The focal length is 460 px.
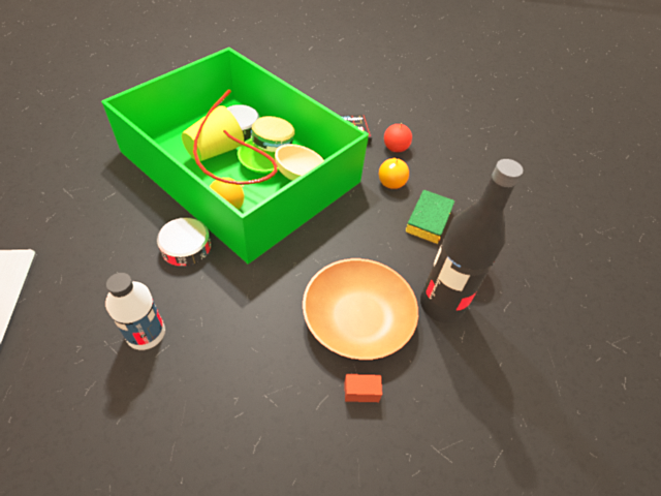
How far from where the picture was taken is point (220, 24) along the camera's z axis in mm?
1294

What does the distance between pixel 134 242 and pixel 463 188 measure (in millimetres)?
644

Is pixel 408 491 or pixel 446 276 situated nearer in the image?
pixel 408 491

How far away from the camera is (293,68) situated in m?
1.178

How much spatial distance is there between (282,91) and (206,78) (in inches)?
7.23

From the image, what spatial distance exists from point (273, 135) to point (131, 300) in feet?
1.426

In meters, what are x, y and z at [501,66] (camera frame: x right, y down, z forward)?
(0.471, -0.499, 1.253)

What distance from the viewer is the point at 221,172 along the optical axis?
920 millimetres

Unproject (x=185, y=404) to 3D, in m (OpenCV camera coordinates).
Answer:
(-0.202, 0.218, 0.634)

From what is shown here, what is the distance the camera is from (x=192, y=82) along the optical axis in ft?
3.174

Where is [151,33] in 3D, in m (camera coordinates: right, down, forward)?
(-0.487, -0.583, 1.238)

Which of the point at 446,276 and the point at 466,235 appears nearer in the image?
the point at 466,235

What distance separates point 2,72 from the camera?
108.2 centimetres

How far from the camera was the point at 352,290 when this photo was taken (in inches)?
30.05

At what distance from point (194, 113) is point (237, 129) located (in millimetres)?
178

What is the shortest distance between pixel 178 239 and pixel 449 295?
45.2 cm

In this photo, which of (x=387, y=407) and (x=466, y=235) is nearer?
(x=466, y=235)

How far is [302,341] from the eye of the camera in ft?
2.311

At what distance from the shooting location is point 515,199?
0.931 meters

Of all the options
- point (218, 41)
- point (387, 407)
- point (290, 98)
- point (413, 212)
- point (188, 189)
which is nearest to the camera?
point (387, 407)

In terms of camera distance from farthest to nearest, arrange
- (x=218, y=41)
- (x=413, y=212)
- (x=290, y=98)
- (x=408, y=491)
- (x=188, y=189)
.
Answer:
(x=218, y=41) → (x=290, y=98) → (x=413, y=212) → (x=188, y=189) → (x=408, y=491)

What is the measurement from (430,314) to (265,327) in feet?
0.872

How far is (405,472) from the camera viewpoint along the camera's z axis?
0.598 metres
